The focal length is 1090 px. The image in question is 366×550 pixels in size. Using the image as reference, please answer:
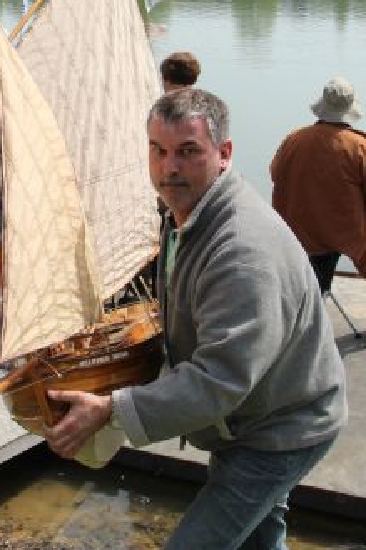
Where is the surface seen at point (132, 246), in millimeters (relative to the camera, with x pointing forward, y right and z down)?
(5461, -250, -144)

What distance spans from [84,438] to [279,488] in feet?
2.15

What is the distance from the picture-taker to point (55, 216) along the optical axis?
14.2 ft

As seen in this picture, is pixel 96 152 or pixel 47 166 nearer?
pixel 47 166

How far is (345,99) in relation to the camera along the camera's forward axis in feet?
23.7

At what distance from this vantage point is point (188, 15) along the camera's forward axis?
38998mm

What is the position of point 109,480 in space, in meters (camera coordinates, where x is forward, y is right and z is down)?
(6.31, -0.42, 1.17)

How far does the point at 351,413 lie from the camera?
21.7 ft

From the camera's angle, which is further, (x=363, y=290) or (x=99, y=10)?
(x=363, y=290)

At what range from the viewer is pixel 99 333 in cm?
416

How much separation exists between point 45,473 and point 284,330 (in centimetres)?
342

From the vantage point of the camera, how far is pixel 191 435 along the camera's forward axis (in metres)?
3.56

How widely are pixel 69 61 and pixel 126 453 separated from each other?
2360mm

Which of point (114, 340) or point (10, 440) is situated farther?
point (10, 440)

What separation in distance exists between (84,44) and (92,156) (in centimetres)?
56

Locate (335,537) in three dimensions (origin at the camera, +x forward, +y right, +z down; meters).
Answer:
(5.67, 0.78, 1.34)

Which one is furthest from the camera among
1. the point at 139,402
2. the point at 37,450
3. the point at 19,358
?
the point at 37,450

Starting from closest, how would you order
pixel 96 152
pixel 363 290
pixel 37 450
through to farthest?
pixel 96 152
pixel 37 450
pixel 363 290

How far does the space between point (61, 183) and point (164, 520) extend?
221 centimetres

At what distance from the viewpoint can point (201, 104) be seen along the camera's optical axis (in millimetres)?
3360

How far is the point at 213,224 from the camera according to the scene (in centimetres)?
334

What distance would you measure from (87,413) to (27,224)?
3.56 ft

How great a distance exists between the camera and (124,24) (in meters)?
5.70
